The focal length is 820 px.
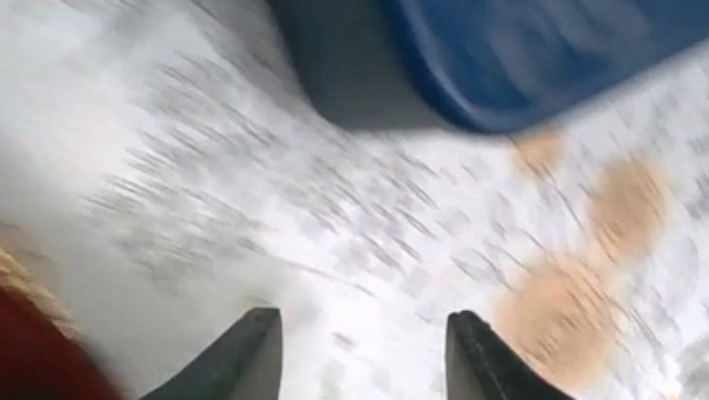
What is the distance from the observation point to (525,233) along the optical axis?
0.226m

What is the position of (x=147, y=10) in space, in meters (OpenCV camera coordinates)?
(-0.046, -0.042, 0.184)

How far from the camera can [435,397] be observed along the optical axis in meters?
0.217

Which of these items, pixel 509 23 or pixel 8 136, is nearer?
pixel 509 23

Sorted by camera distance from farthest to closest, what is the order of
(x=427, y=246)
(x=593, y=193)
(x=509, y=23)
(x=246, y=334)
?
(x=593, y=193), (x=427, y=246), (x=509, y=23), (x=246, y=334)

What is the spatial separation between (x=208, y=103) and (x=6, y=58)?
0.142 feet

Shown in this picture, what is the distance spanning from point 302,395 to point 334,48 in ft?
0.281

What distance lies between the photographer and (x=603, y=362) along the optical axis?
239 mm

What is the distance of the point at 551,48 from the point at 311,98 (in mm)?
66

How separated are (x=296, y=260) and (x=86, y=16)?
0.239 feet

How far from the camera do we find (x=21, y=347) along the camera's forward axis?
6.63 inches

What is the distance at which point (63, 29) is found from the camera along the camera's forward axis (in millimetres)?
177

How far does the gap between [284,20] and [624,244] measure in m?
0.122

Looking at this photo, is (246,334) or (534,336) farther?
(534,336)

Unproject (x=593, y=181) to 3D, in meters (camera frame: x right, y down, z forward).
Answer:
(0.069, -0.005, 0.236)

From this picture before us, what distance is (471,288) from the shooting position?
22.0 centimetres

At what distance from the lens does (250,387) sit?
111 mm

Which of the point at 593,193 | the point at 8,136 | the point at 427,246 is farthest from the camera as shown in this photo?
the point at 593,193

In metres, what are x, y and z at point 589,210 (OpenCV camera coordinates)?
(0.068, 0.003, 0.236)

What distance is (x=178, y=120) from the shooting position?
0.615 ft

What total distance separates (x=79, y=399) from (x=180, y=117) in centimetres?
6.5

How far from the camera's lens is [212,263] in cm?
19.2

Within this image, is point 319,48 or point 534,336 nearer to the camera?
point 319,48
